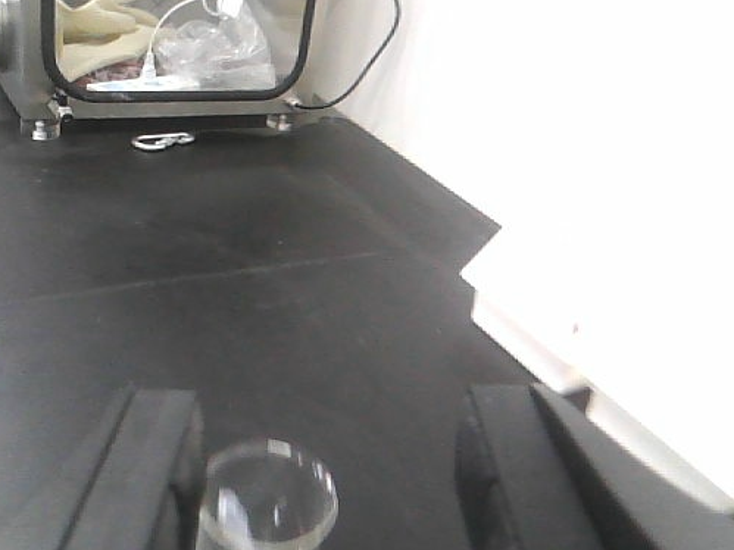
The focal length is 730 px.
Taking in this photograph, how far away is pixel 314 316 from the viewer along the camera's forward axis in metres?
0.736

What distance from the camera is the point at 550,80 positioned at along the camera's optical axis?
0.894m

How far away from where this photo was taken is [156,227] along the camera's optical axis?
82.3 cm

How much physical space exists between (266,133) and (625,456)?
1081mm

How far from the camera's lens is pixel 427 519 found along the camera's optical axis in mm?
554

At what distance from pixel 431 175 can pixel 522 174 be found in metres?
0.179

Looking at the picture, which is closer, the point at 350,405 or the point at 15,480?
the point at 15,480

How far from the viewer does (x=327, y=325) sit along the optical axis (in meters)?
0.729

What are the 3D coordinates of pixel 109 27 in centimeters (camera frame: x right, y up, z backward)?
(-41.8, 40.4, -115.6)

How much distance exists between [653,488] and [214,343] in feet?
1.952

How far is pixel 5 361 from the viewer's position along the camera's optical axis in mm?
587

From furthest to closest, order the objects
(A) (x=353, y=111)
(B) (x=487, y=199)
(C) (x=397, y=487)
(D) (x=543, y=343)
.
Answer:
(A) (x=353, y=111)
(B) (x=487, y=199)
(D) (x=543, y=343)
(C) (x=397, y=487)

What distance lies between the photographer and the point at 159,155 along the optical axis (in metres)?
0.993

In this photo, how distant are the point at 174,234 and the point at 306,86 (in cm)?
45.4

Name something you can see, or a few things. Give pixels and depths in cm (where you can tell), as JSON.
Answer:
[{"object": "clear round-rimmed glass vessel", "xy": [266, 511]}, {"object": "glove box", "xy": [146, 11], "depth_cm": 124.2}]

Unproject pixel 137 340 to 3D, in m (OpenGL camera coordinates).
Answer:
(-0.205, -0.059, -0.646)

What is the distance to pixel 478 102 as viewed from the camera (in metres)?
0.997

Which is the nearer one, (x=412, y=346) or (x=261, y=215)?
(x=412, y=346)
